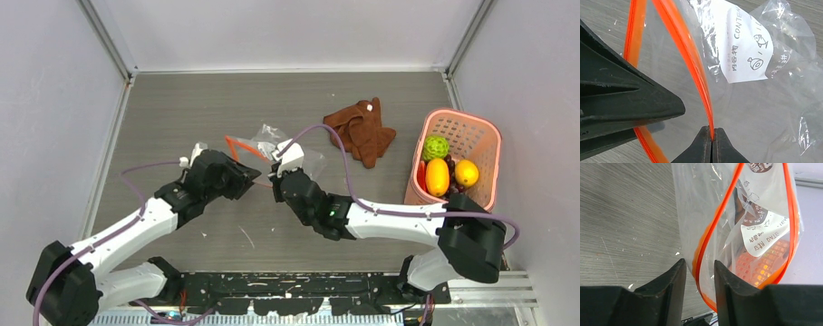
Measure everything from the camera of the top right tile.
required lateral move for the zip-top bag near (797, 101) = Right
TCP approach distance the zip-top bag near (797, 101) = 118 mm
